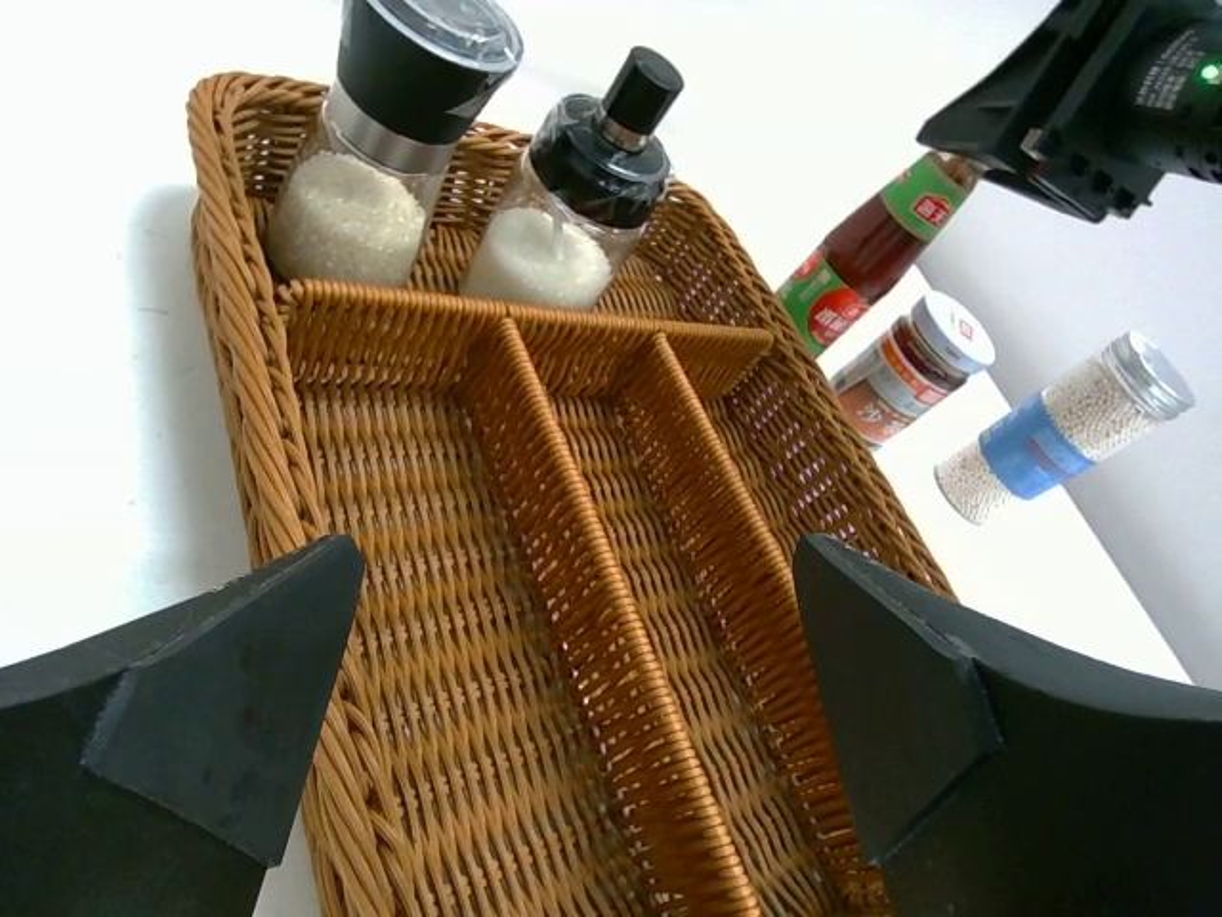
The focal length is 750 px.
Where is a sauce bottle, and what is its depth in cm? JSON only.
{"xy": [871, 249], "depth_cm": 42.9}
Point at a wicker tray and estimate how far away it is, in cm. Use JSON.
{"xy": [575, 725], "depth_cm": 27.1}
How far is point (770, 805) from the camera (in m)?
0.297
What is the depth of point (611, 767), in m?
0.261
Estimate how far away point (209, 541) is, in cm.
25.2
